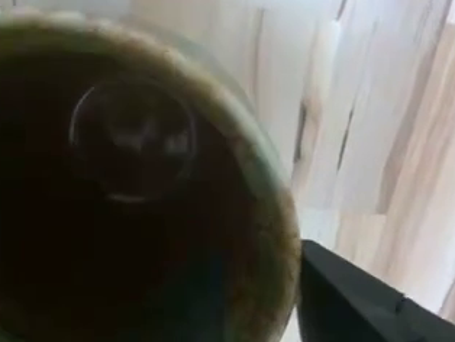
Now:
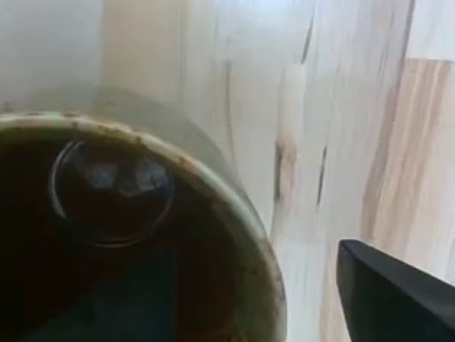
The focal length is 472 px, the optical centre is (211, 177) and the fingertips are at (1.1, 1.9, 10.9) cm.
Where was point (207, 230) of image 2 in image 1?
[224, 180]
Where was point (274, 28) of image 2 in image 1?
out of view
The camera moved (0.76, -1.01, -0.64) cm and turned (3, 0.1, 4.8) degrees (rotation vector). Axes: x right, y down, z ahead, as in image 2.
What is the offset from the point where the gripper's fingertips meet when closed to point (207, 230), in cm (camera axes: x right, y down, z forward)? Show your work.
In image 1: (224, 180)
Lens distortion: small
Without the rotation = (224, 180) rotated by (-3, -0.1, -4.8) degrees = (224, 204)
Shift in y = 204 - 230 = -26 px
Pixels from centre = 204 - 177 = 27 px
Depth = (focal length * move down - pixels from centre * move ahead) / shift = (472 * (-1.01) - 27 * (-0.64)) / (-26) = (-476.72 - (-17.28)) / (-26) = -459.44 / (-26) = 17.7 cm
Right of the camera = (x - centre x) * depth / focal length = (207 - 211) * 17.7 / 472 = -0.1 cm
Down from the camera = (y - centre y) * depth / focal length = (230 - 177) * 17.7 / 472 = 2.0 cm
Offset = (right, down, depth) - fingertips = (-0.1, 2.0, 17.7) - (1.1, 1.9, 10.9) = (-1.2, 0.1, 6.8) cm
Is that point where the fingertips would close? no
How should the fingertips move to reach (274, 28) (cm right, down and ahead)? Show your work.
In image 1: out of view, so can't triangulate
Depth ≈ 20.0 cm
Right of the camera = (x - centre x) * depth / focal length = (274 - 211) * 20.0 / 472 = 2.7 cm
Down from the camera = (y - centre y) * depth / focal length = (28 - 177) * 20.0 / 472 = -6.3 cm
Offset = (right, down, depth) - fingertips = (2.7, -6.3, 20.0) - (1.1, 1.9, 10.9) = (1.6, -8.2, 9.1) cm
Is that point where the fingertips would close? no
